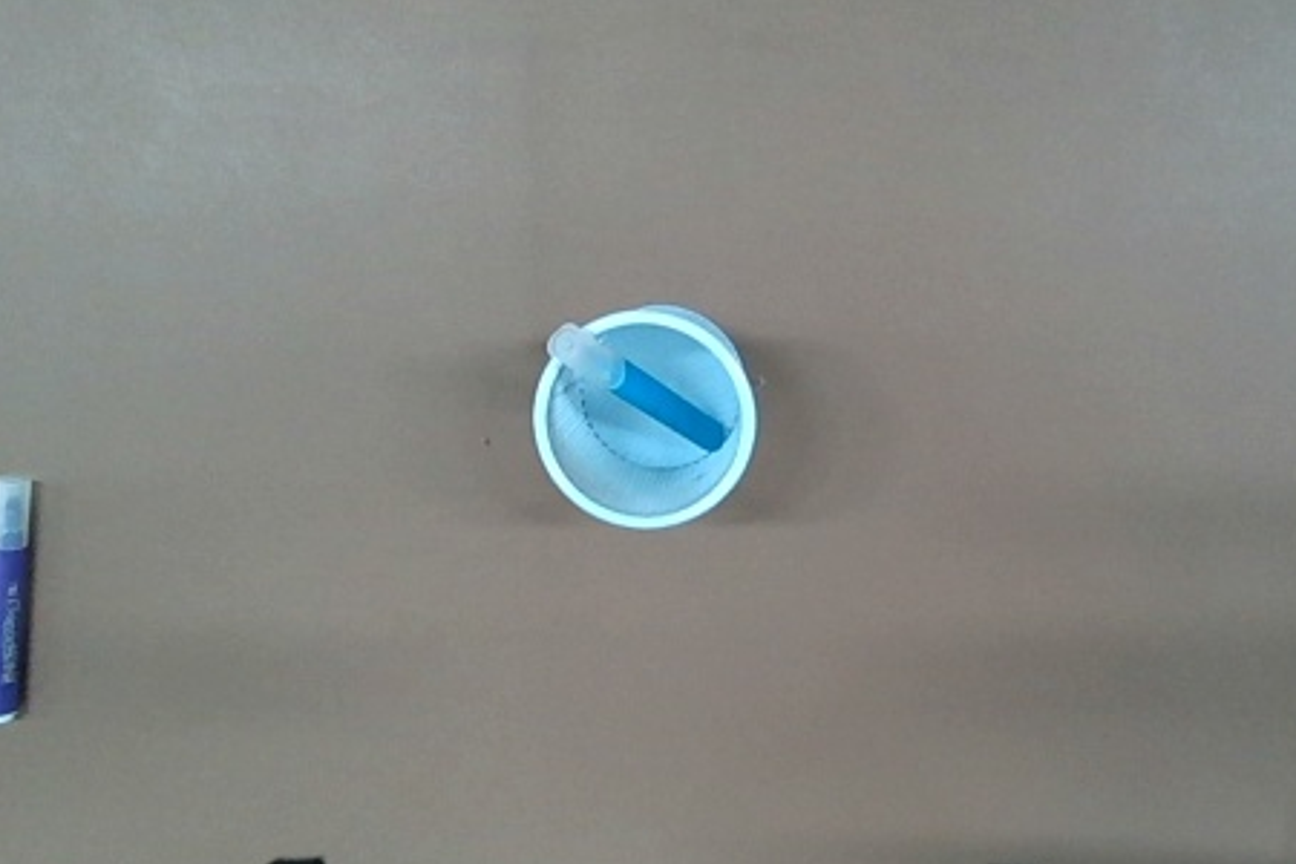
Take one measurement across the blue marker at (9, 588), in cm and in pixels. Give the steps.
Physical size ~ 13.0 cm
Endpoints: (3, 721), (15, 477)
Size in the image = sqrt((15 - 3)**2 + (721 - 477)**2) = 244 px
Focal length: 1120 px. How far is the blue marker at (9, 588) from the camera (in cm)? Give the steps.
Depth = focal length * physical size / size in the image = 1120 * 13.0 / 244 = 59.7 cm
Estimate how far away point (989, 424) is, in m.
0.549
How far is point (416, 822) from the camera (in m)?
0.597
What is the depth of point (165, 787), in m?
0.594
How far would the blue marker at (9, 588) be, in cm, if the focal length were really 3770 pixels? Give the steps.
Depth = focal length * physical size / size in the image = 3770 * 13.0 / 244 = 200.9 cm
